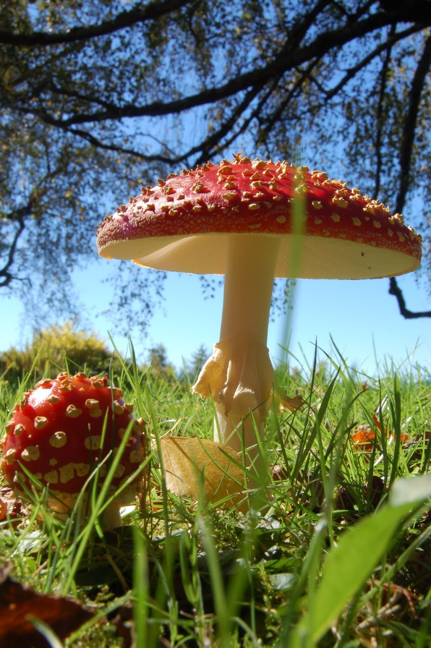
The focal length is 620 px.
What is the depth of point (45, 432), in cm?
22.8
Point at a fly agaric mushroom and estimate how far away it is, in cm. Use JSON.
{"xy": [253, 254], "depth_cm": 30.7}
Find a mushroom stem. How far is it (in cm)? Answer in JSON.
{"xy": [242, 343], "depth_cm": 30.8}
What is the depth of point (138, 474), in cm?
23.7
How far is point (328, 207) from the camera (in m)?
0.260
